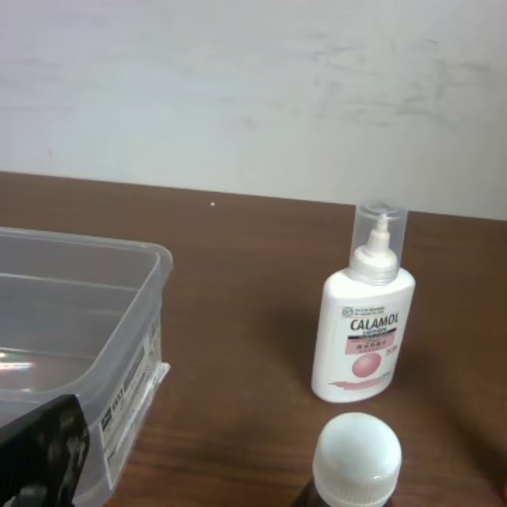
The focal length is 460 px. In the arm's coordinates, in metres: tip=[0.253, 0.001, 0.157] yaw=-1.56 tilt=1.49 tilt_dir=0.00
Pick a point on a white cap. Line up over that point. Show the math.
White cap: at (358, 448)
Where the gripper would land: below the picture
Error right in the picture ≈ 0.024 m
Error up in the picture ≈ 0.041 m
Picture right, in the arm's axes = (cos(yaw), sin(yaw)) = (cos(-1.56), sin(-1.56)) = (0.011, -1.000)
Picture up, in the arm's axes = (-sin(yaw), cos(yaw)) = (1.000, 0.011)
Move = error right × picture right + error up × picture up = 0.024 × (0.011, -1.000) + 0.041 × (1.000, 0.011) = (0.041, -0.024) m
Goal = tip + move = (0.253, 0.001) + (0.041, -0.024) = (0.294, -0.023) m
Distance to move = √(0.041² + (-0.024)²) = 0.048 m
Lined up before the move (within 0.02 m)? 0.048 ≥ 0.02, so no
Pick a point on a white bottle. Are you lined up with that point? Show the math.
White bottle: at (368, 290)
Where the gripper would land: below the picture
Error right in the picture ≈ 0.044 m
Error up in the picture ≈ 0.166 m
Picture right, in the arm's axes = (cos(yaw), sin(yaw)) = (cos(-1.56), sin(-1.56)) = (0.011, -1.000)
Picture up, in the arm's axes = (-sin(yaw), cos(yaw)) = (1.000, 0.011)
Move = error right × picture right + error up × picture up = 0.044 × (0.011, -1.000) + 0.166 × (1.000, 0.011) = (0.166, -0.042) m
Goal = tip + move = (0.253, 0.001) + (0.166, -0.042) = (0.419, -0.041) m
Distance to move = √(0.166² + (-0.042)²) = 0.171 m
Lined up (within 0.02 m)? 0.171 ≥ 0.02, so no
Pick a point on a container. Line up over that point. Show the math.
Container: at (10, 314)
Where the gripper would land: below the picture
Error right in the picture ≈ -0.196 m
Error up in the picture ≈ 0.187 m
Picture right, in the arm's axes = (cos(yaw), sin(yaw)) = (cos(-1.56), sin(-1.56)) = (0.011, -1.000)
Picture up, in the arm's axes = (-sin(yaw), cos(yaw)) = (1.000, 0.011)
Move = error right × picture right + error up × picture up = -0.196 × (0.011, -1.000) + 0.187 × (1.000, 0.011) = (0.185, 0.198) m
Goal = tip + move = (0.253, 0.001) + (0.185, 0.198) = (0.438, 0.199) m
Distance to move = √(0.185² + 0.198²) = 0.271 m
Lined up before the move (within 0.02 m)? 0.271 ≥ 0.02, so no
